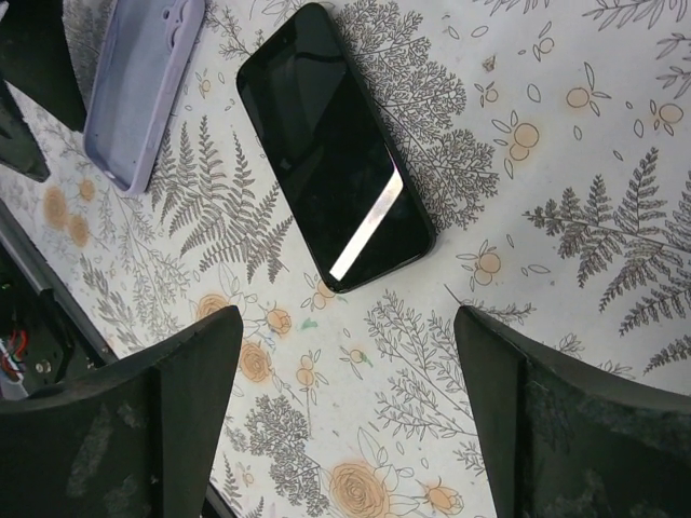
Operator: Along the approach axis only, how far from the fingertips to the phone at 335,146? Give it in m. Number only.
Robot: 0.112
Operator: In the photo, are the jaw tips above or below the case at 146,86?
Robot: below
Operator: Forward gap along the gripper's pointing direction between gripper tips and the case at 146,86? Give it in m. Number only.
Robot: 0.212
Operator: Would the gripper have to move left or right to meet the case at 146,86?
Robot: left
